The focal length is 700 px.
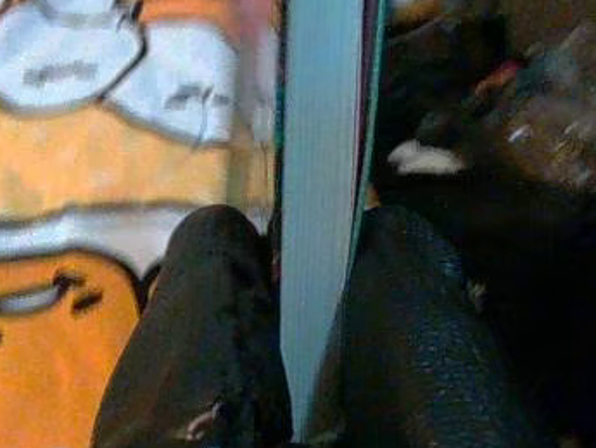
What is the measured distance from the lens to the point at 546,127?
2.958 ft

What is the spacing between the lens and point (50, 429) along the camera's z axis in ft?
0.78

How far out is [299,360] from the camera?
0.07 m

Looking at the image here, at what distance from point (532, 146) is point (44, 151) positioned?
690 millimetres

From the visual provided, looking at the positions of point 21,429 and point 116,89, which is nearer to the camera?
point 21,429

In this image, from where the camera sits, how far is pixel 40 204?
315mm

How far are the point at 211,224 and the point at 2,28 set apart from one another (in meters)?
0.44

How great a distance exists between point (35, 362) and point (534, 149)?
758mm

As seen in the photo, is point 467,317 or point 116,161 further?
point 116,161

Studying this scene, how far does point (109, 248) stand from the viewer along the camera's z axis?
29.4cm

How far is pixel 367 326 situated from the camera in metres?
0.07

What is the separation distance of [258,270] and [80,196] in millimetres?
261

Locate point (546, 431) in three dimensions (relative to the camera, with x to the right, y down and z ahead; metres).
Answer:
(0.021, 0.018, 0.064)

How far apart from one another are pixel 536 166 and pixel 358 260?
85.1 cm

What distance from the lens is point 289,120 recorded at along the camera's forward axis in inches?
2.74

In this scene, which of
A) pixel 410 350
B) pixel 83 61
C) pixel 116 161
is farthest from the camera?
pixel 83 61

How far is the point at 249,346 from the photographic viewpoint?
6.7 cm

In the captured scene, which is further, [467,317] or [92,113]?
[92,113]

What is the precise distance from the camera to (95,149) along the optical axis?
348 millimetres

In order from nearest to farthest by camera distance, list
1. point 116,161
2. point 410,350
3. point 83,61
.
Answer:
point 410,350 → point 116,161 → point 83,61

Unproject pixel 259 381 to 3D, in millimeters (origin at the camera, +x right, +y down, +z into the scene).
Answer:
(-4, 14, 65)

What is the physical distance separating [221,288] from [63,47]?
1.338 ft

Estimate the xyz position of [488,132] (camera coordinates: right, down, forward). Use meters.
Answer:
(0.240, -0.117, 0.919)
